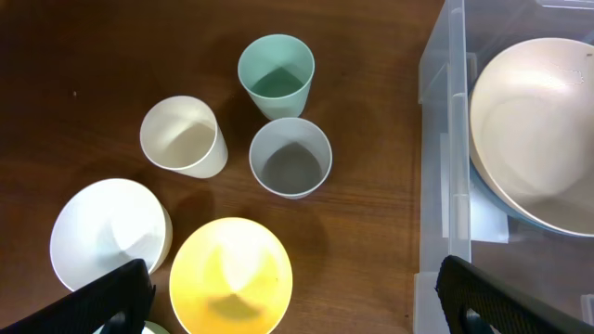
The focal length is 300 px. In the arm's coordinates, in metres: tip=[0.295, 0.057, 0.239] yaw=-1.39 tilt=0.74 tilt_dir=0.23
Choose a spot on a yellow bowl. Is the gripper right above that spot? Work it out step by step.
Yellow bowl: at (232, 274)
Going straight down, the gripper lands at: (306, 261)
Offset right in the image: about -0.083 m
Offset up in the image: about -0.014 m
Image right, in the arm's axes = (cos(yaw), sin(yaw)) = (cos(-1.39), sin(-1.39)) = (0.180, -0.984)
Image up, in the arm's axes = (-sin(yaw), cos(yaw)) = (0.984, 0.180)
Move = offset right * image right + offset up * image up = -0.083 * (0.180, -0.984) + (-0.014) * (0.984, 0.180) = (-0.029, 0.079) m
Goal = tip + move = (0.295, 0.057) + (-0.029, 0.079) = (0.266, 0.136) m
Length of the move = sqrt((-0.029)^2 + 0.079^2) = 0.084 m
Lined up (within 0.02 m)? 0.084 >= 0.02, so no
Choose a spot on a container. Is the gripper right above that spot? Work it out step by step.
Container: at (543, 261)
Going straight down, the gripper lands at: (306, 261)
Offset right in the image: about 0.258 m
Offset up in the image: about 0.002 m
Image right, in the arm's axes = (cos(yaw), sin(yaw)) = (cos(-1.39), sin(-1.39)) = (0.180, -0.984)
Image up, in the arm's axes = (-sin(yaw), cos(yaw)) = (0.984, 0.180)
Move = offset right * image right + offset up * image up = 0.258 * (0.180, -0.984) + 0.002 * (0.984, 0.180) = (0.048, -0.254) m
Goal = tip + move = (0.295, 0.057) + (0.048, -0.254) = (0.343, -0.197) m
Length of the move = sqrt(0.048^2 + (-0.254)^2) = 0.258 m
Lined up (within 0.02 m)? 0.258 >= 0.02, so no
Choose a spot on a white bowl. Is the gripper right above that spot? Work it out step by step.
White bowl: at (112, 227)
Going straight down, the gripper lands at: (306, 261)
Offset right in the image: about -0.229 m
Offset up in the image: about 0.036 m
Image right, in the arm's axes = (cos(yaw), sin(yaw)) = (cos(-1.39), sin(-1.39)) = (0.180, -0.984)
Image up, in the arm's axes = (-sin(yaw), cos(yaw)) = (0.984, 0.180)
Move = offset right * image right + offset up * image up = -0.229 * (0.180, -0.984) + 0.036 * (0.984, 0.180) = (-0.006, 0.232) m
Goal = tip + move = (0.295, 0.057) + (-0.006, 0.232) = (0.289, 0.289) m
Length of the move = sqrt((-0.006)^2 + 0.232^2) = 0.232 m
Lined up (within 0.02 m)? 0.232 >= 0.02, so no
